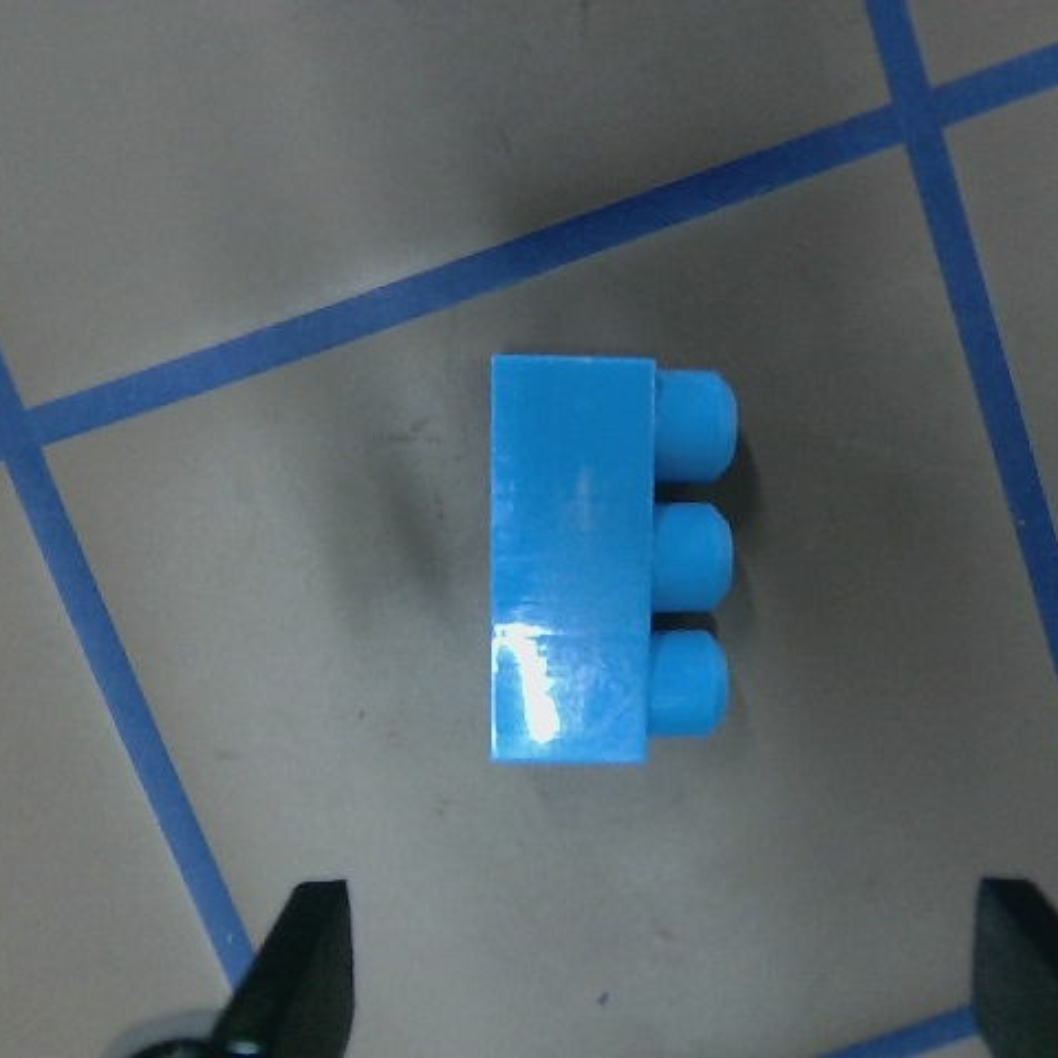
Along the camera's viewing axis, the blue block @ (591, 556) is 9 in out.
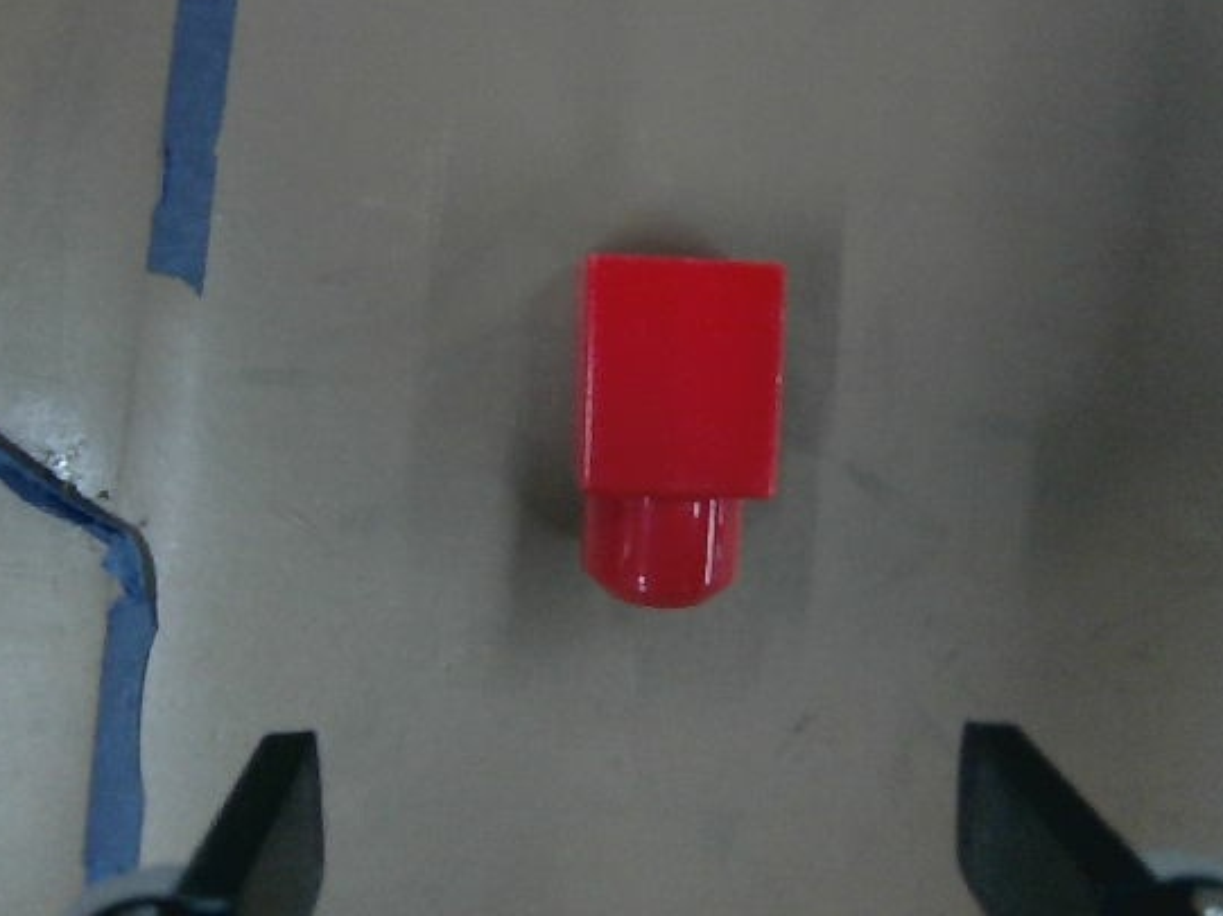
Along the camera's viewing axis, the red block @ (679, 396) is 6 in out.
